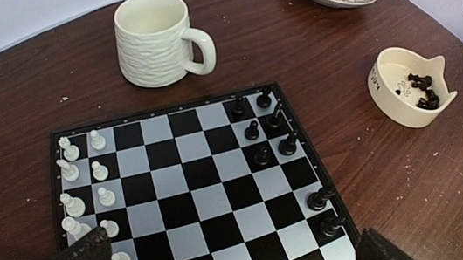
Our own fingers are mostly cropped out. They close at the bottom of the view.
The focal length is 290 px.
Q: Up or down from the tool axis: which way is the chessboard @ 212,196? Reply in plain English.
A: In gripper coordinates, the vertical direction toward the chessboard @ 212,196 is down.
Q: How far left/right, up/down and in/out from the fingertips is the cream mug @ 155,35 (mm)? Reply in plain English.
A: Reaching the cream mug @ 155,35 means the fingers travel 87 mm left, 20 mm up and 245 mm forward.
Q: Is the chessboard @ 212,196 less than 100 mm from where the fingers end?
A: no
